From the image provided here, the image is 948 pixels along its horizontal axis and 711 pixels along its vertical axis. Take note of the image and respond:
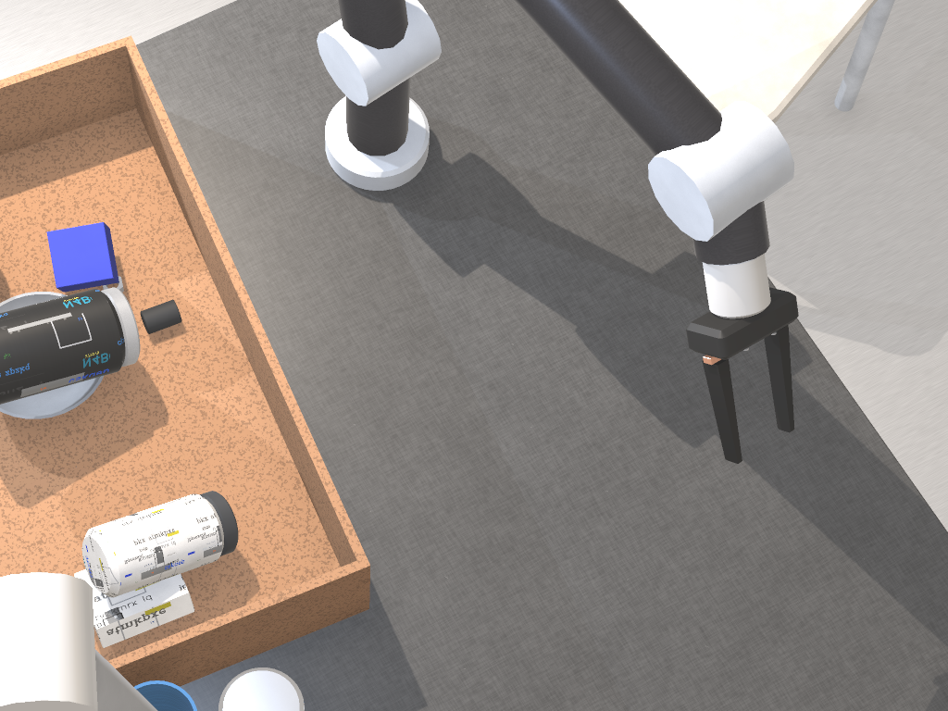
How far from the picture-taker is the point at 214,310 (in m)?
2.18

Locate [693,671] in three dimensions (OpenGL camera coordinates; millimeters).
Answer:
(204, -294, -2047)

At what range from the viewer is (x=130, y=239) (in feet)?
7.24

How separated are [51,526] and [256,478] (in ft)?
0.65

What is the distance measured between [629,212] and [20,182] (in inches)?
24.34

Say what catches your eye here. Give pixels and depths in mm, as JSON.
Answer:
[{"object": "jar", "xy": [159, 542], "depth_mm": 1973}]

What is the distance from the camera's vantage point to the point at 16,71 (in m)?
3.09

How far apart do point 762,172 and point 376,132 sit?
1.751 feet

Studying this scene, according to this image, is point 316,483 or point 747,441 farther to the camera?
point 747,441

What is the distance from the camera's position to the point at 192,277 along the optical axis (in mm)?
2191

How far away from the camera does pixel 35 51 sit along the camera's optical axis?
10.202 ft

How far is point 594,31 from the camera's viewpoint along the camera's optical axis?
5.790 feet

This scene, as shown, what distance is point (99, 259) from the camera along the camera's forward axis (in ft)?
6.95

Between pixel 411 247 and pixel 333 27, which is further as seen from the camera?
pixel 411 247

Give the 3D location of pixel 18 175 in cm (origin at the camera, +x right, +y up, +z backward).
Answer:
(-46.0, 18.2, -222.9)

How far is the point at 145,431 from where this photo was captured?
2.12 metres

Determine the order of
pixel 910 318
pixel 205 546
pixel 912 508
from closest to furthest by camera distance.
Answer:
pixel 205 546 → pixel 912 508 → pixel 910 318

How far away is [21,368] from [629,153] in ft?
2.20
